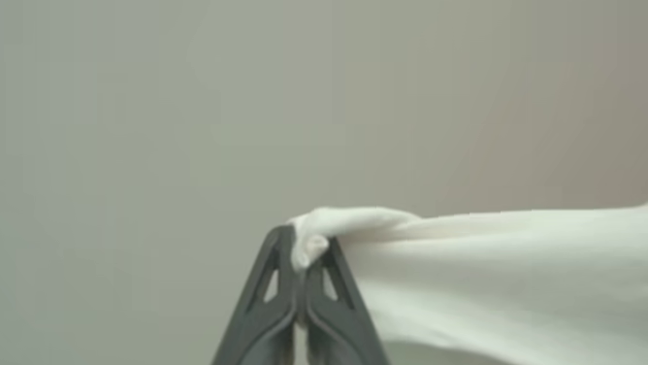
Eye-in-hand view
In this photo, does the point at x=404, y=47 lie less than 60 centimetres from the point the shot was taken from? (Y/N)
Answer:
Y
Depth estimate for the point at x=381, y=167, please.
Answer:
30.2 centimetres
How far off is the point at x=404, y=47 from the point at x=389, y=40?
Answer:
1.0 centimetres
